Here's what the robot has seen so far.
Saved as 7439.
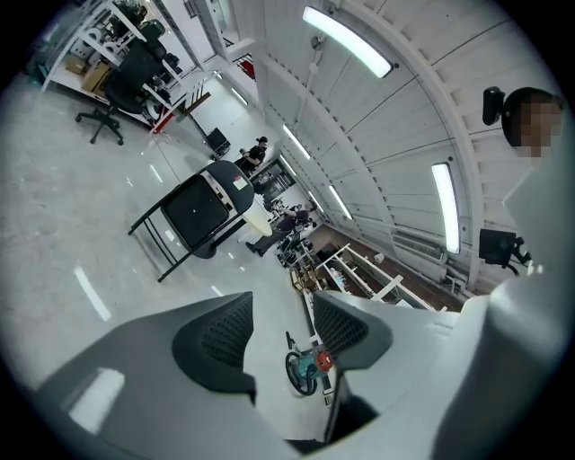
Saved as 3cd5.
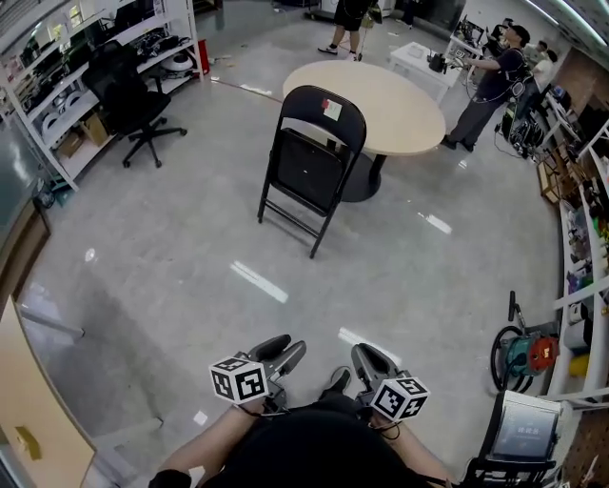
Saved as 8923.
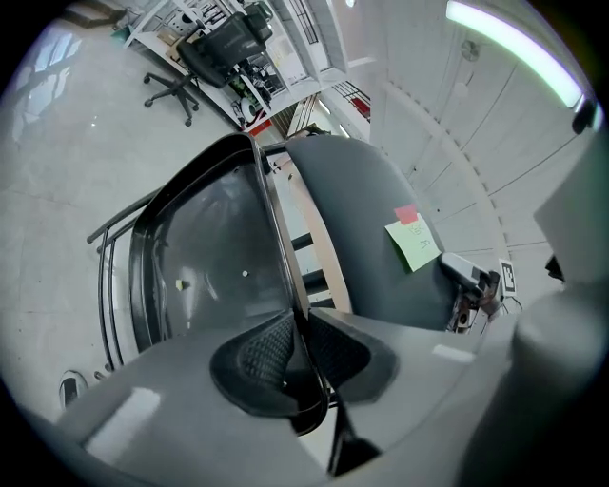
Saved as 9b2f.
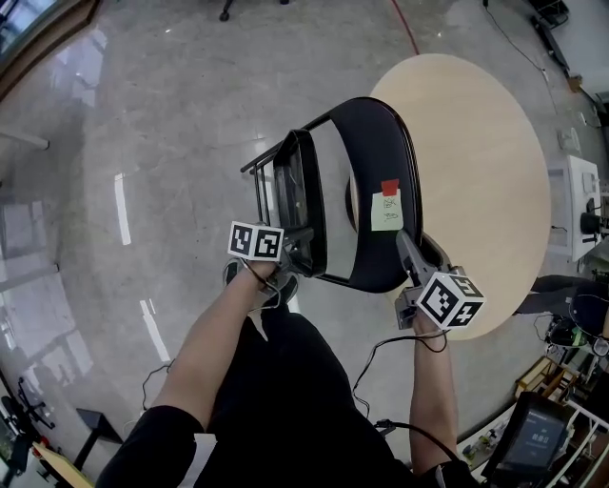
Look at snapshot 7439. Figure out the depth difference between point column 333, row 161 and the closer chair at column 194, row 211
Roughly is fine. Around 2.5 m deeper.
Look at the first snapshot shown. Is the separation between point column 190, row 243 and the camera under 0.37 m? no
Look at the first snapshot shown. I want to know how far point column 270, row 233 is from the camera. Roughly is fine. 1.4 m or so.
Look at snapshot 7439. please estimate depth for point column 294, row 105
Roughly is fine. Point column 294, row 105 sits about 2.8 m away.
